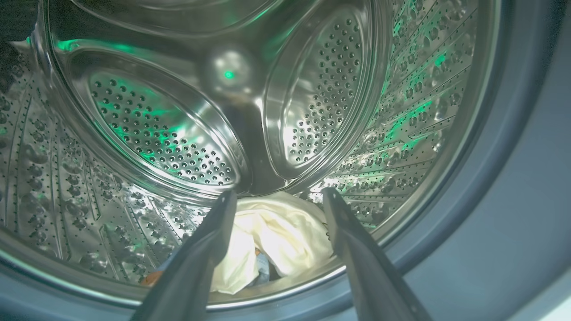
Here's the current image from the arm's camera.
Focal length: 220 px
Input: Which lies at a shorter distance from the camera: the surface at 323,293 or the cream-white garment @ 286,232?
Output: The closer one is the surface at 323,293.
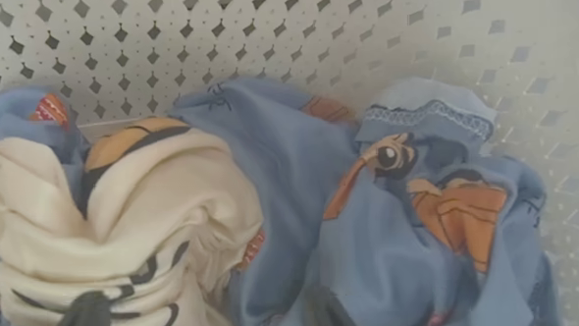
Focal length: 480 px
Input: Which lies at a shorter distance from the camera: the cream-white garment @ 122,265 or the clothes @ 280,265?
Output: The closer one is the cream-white garment.
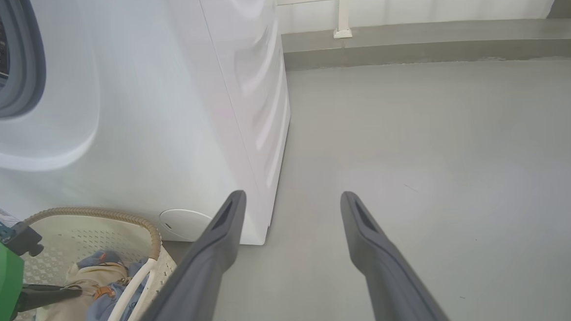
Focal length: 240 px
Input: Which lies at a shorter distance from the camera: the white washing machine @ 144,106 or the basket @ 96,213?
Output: The closer one is the white washing machine.
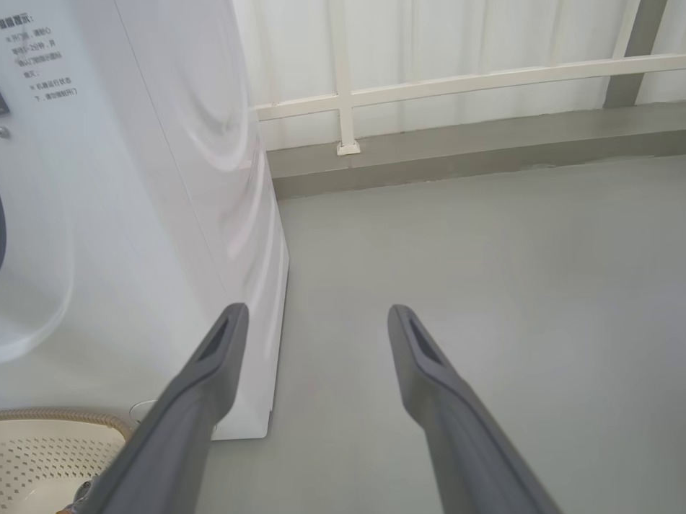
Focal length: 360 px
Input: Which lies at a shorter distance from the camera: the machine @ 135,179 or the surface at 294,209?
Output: The closer one is the machine @ 135,179.
